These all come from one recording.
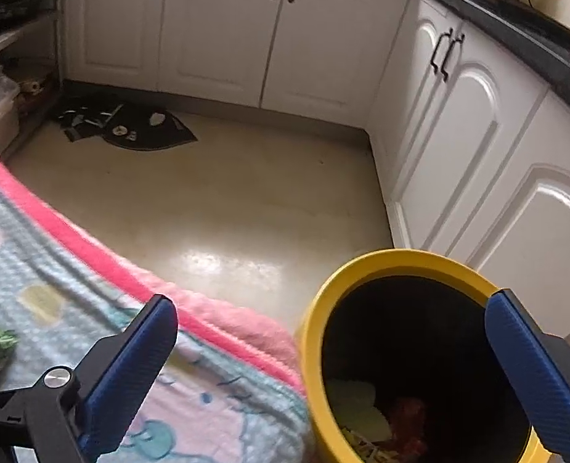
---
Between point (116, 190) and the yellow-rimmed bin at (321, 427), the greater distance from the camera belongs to point (116, 190).
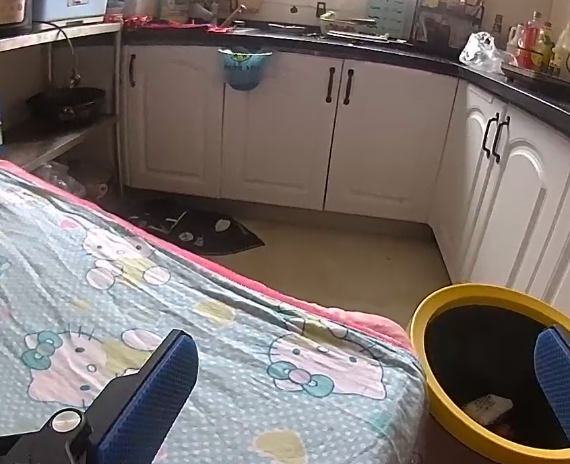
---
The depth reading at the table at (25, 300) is 0.339 m.
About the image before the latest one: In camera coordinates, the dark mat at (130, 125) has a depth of 1.304 m.
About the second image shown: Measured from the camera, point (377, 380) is 0.308 m away.
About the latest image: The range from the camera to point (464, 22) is 1.578 m.
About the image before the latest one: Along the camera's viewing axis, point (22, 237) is 0.247 m out.
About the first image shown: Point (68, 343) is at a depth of 0.207 m.
